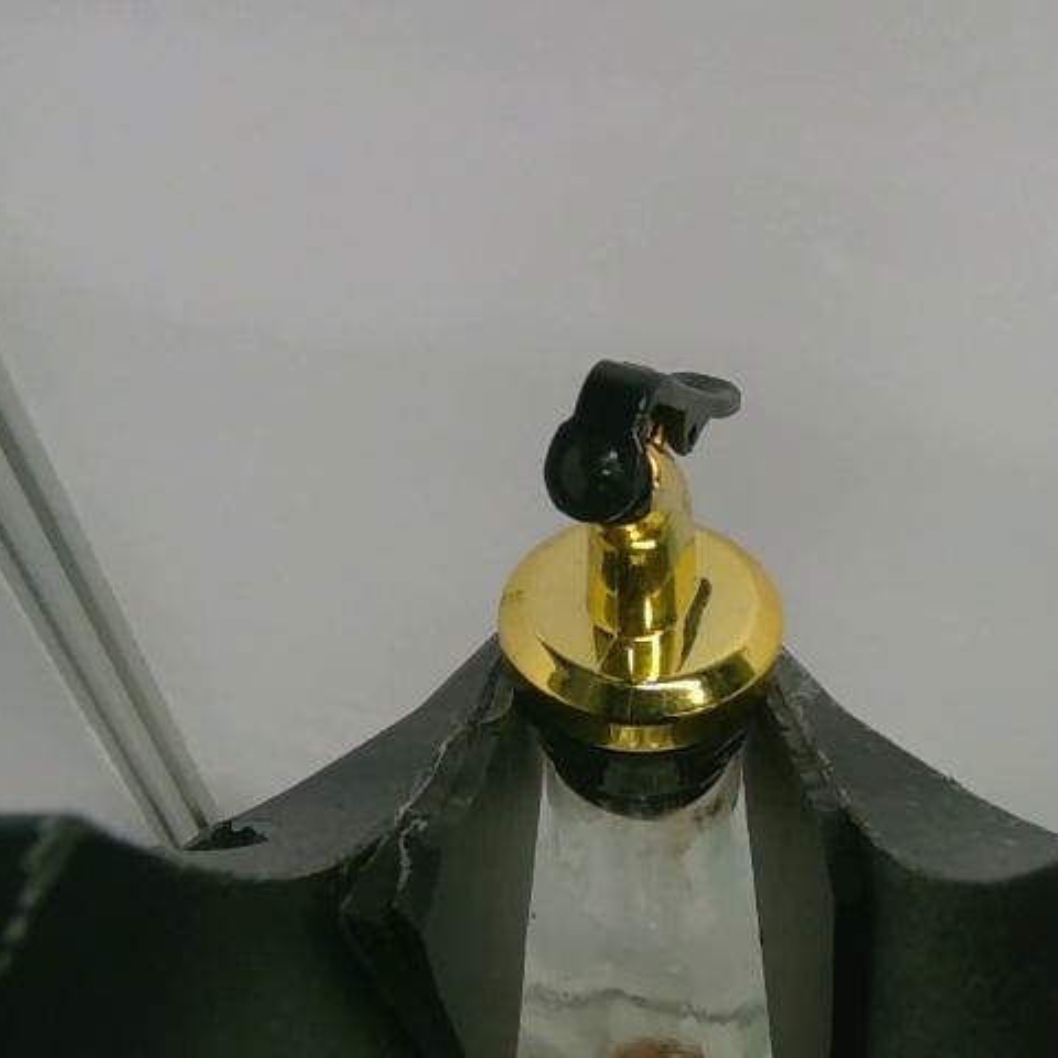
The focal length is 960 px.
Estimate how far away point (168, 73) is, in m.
0.317
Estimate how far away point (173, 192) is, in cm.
34.5
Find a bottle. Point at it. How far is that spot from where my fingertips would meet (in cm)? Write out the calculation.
Where the fingertips would meet: pixel (643, 656), depth: about 14.9 cm
Bottle: pixel (638, 607), depth: about 10.9 cm
Ahead = object depth - fingertip depth = 10.9 - 14.9 = -4.0 cm
Right of the fingertips: about 0.0 cm
Down from the fingertips: about -1.1 cm
Total distance = sqrt(ahead^2 + right^2 + down^2) = sqrt((-4.0)^2 + 0.0^2 + (-1.1)^2) = 4.1 cm
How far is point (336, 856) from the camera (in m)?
0.064
